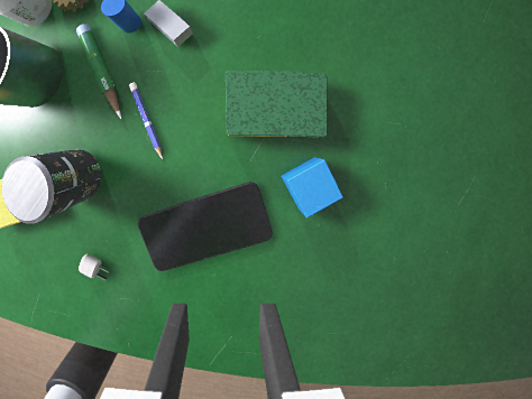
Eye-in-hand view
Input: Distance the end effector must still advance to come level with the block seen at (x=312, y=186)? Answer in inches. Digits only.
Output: 8.1
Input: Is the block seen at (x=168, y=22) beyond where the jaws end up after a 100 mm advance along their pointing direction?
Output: yep
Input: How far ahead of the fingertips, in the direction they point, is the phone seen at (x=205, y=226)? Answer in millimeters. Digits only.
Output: 248
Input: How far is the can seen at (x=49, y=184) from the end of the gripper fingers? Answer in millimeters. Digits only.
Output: 217
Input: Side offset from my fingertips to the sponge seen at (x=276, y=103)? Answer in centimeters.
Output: right 5.2
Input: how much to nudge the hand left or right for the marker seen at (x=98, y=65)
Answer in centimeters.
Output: left 15.0
